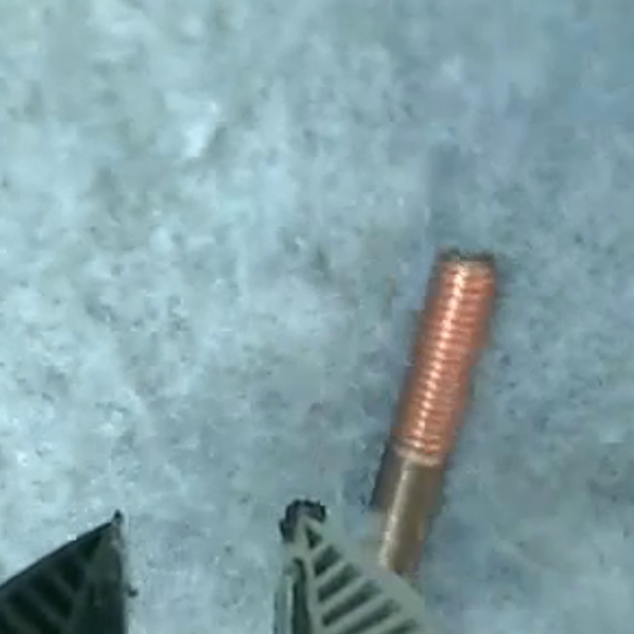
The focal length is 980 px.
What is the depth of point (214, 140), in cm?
12.6
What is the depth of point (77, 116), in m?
0.123
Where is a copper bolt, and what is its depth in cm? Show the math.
Position in the image: (458, 303)
Opposite edges: (398, 402), (464, 420)
Size in the image = √((464 − 398)² + (420 − 402)²) = 68 px
Actual size ≈ 1.0 cm
Distance = focal length × actual size ÷ size in the image = 980 × 1.0 ÷ 68 = 14.4 cm
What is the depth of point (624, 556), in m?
0.172
